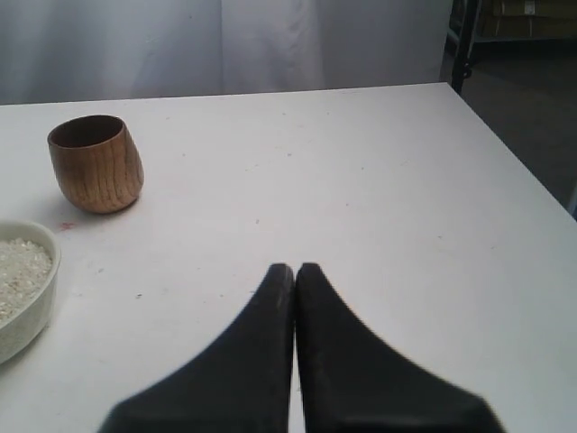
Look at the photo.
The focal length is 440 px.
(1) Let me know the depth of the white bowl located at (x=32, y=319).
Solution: approximately 30.4 cm
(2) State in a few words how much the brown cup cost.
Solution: Can't tell from the photo.
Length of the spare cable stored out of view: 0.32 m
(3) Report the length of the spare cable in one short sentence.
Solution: The spare cable is 0.32 m long.
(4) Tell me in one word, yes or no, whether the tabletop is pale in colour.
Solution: Yes
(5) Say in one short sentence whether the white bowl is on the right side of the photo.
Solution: No, the white bowl is on the left side.
